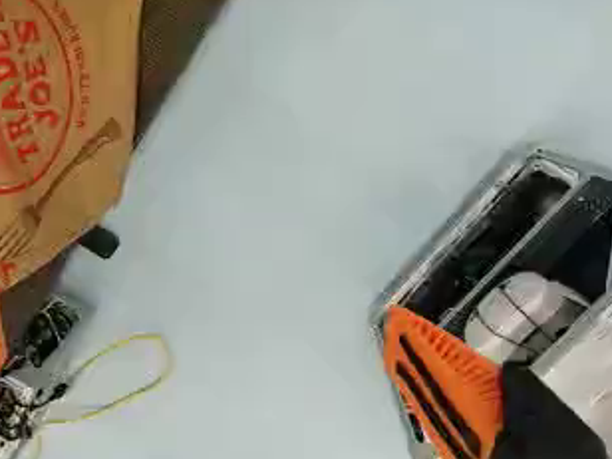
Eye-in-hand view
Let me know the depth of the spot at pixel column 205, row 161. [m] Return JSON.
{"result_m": 1.218}

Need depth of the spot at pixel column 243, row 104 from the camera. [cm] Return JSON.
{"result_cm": 117.5}

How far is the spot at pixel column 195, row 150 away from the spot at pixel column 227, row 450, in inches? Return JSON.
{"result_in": 37.6}

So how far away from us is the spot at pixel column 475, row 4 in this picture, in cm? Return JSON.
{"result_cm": 112.4}

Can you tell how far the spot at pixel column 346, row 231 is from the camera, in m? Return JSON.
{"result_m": 1.284}

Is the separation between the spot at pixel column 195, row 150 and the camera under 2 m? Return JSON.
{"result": true}

